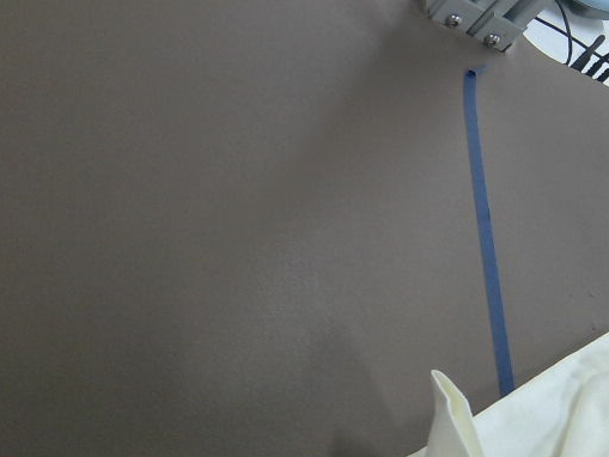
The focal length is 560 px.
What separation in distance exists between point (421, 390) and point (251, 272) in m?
0.09

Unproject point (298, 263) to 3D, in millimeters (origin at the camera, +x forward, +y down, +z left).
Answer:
(241, 15, 3)

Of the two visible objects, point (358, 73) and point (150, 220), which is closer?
point (150, 220)

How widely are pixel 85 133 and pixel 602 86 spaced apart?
394mm

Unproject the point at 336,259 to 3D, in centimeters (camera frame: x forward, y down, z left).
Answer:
(25.1, 1.4, -1.5)

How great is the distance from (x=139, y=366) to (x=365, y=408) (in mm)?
91

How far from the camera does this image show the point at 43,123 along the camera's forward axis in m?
0.22

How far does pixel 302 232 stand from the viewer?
0.818 ft

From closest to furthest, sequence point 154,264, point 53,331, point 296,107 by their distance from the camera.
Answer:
1. point 53,331
2. point 154,264
3. point 296,107

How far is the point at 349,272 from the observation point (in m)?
0.25

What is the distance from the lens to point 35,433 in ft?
0.57

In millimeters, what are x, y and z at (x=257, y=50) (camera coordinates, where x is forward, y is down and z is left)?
(285, -90, 23)

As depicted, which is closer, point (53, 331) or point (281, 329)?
point (53, 331)

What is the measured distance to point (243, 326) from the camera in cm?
21.8

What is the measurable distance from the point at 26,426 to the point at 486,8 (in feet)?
1.09

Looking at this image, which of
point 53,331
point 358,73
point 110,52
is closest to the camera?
point 53,331

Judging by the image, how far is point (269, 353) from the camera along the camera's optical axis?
0.713ft

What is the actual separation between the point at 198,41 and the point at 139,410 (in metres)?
0.17

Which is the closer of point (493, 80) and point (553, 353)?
point (553, 353)

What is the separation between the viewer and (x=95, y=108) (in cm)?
23.1

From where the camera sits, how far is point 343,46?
317 millimetres

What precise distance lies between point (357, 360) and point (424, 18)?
23.5 centimetres

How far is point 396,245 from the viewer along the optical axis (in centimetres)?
27.0
